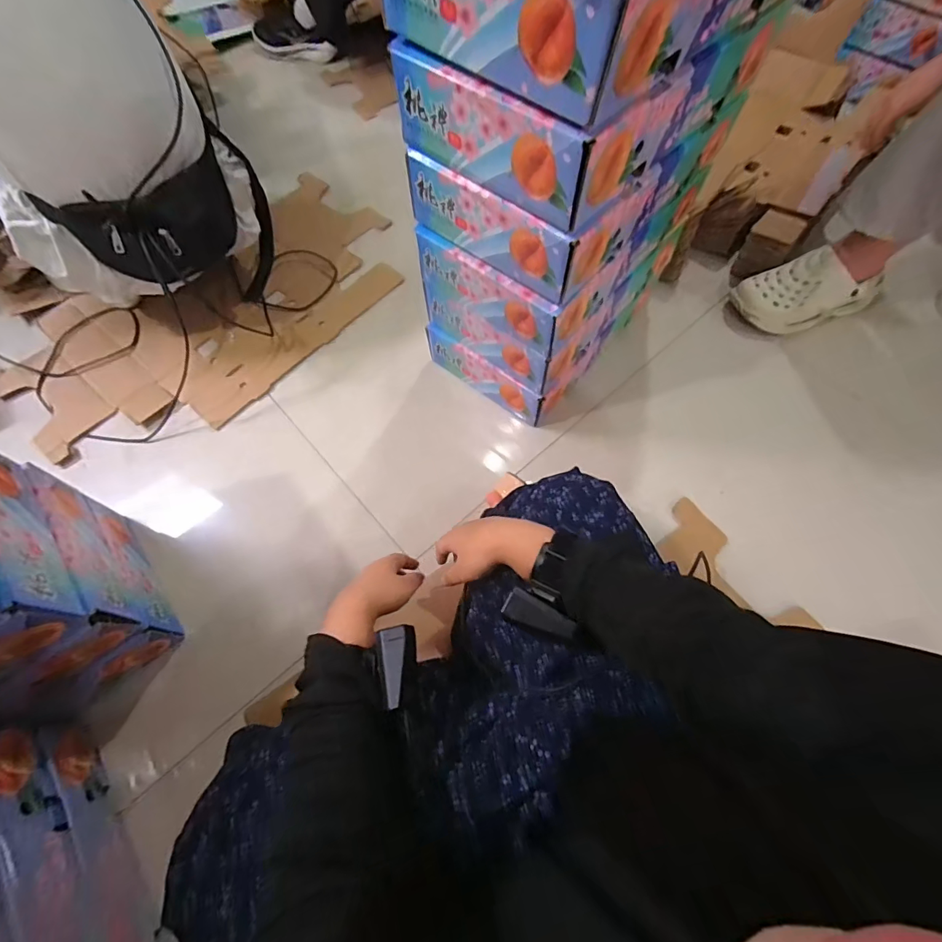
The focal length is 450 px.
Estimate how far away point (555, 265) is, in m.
0.65
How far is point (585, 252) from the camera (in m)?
0.55
